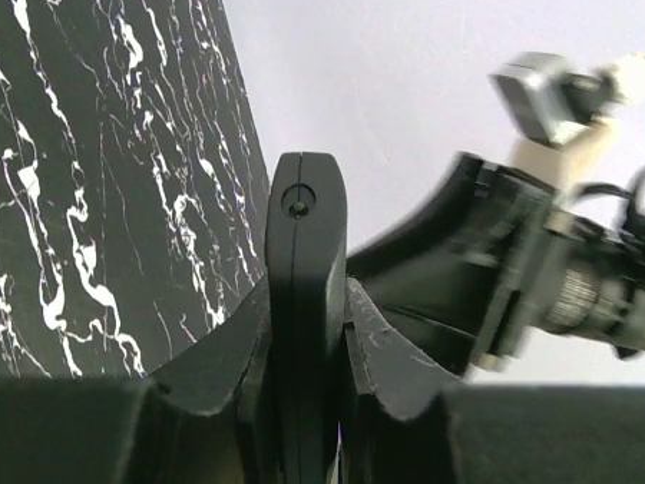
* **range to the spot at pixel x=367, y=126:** 0.752 metres.
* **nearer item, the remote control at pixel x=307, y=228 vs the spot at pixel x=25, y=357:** The remote control at pixel x=307, y=228.
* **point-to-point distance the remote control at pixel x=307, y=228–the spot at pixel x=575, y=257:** 0.227 metres.
